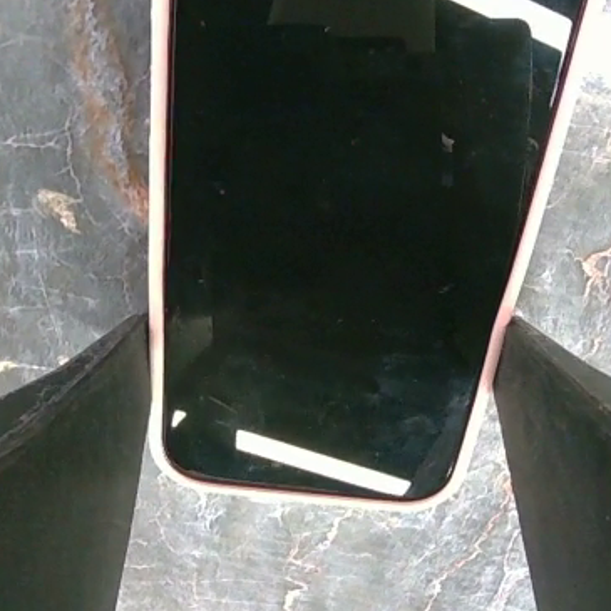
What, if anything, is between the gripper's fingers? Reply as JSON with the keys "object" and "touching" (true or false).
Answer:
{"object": "phone", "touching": true}
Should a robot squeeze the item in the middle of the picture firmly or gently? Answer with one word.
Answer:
Gently
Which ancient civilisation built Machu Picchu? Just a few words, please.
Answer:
The Inca civilisation
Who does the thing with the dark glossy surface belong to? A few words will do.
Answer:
Can't tell from the photo.
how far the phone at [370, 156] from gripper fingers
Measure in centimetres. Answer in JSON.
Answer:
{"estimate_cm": 4.8}
